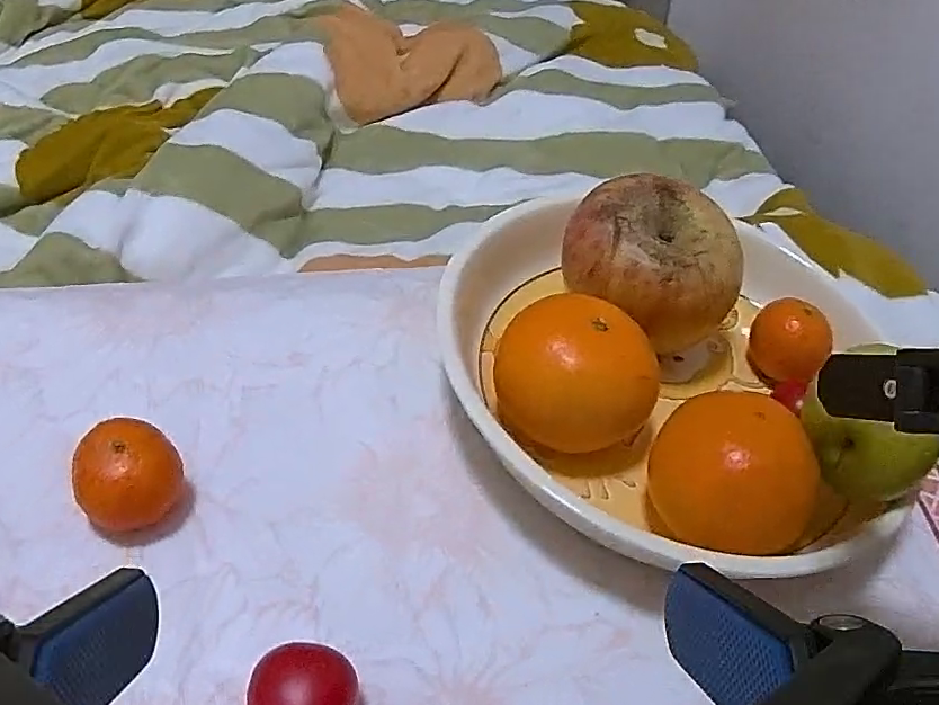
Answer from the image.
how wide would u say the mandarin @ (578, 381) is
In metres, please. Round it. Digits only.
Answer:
0.06
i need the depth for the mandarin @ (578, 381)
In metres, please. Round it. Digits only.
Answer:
0.27
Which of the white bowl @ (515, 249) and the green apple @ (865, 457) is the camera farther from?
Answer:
white bowl
